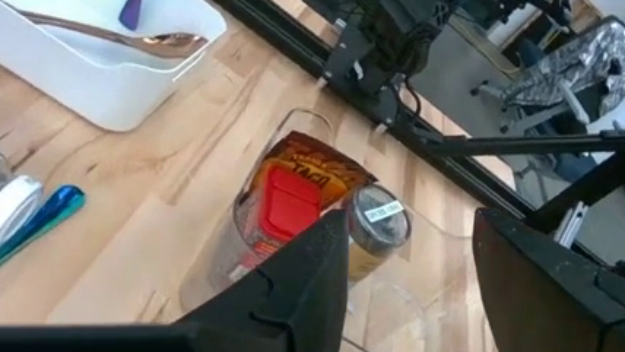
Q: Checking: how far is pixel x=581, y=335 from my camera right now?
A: 0.06 meters
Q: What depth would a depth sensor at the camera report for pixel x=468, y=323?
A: 0.52 meters
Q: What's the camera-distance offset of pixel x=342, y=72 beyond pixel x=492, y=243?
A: 0.57 meters
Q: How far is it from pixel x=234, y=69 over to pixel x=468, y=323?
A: 0.40 meters
